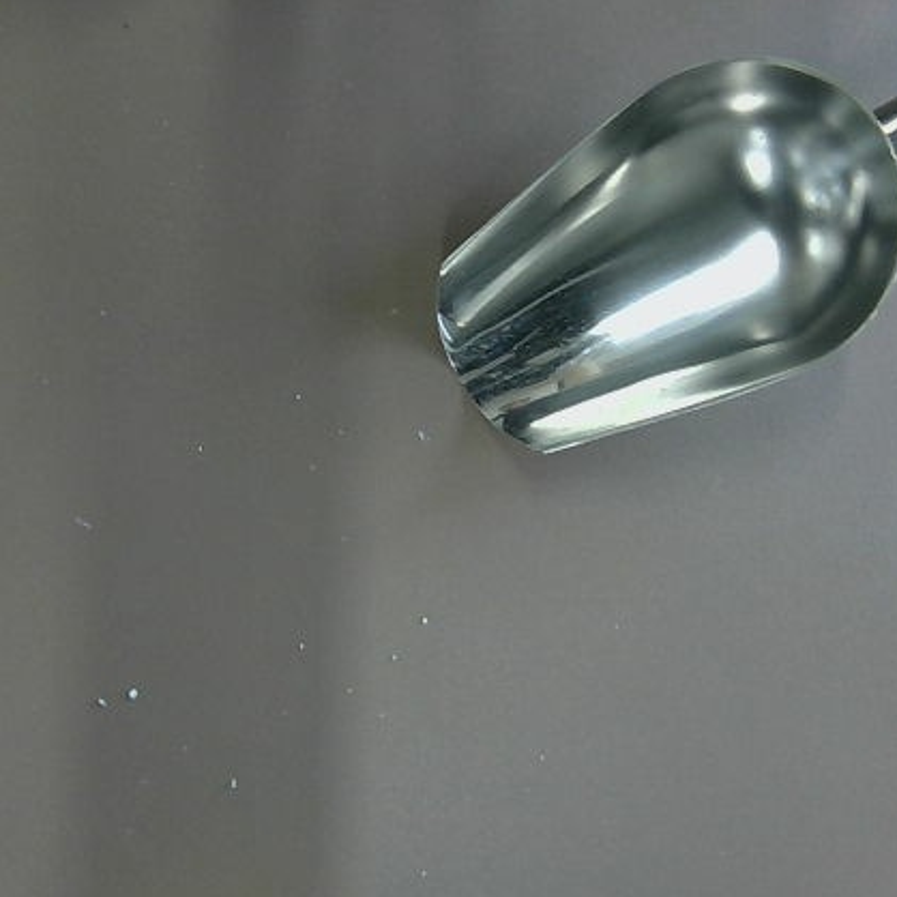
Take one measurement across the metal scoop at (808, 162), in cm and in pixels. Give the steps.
Real size ≈ 7.9 cm
Endpoints: (736, 60), (892, 279)
Size in the image = √((892 − 736)² + (279 − 60)²) = 269 px
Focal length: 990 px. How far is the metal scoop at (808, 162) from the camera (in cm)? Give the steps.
Depth = focal length × real size / size in the image = 990 × 7.9 / 269 = 29.1 cm
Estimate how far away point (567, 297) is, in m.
0.315
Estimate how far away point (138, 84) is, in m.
0.334
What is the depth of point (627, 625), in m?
0.335
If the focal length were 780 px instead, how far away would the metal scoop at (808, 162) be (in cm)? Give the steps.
Depth = focal length × real size / size in the image = 780 × 7.9 / 269 = 22.9 cm
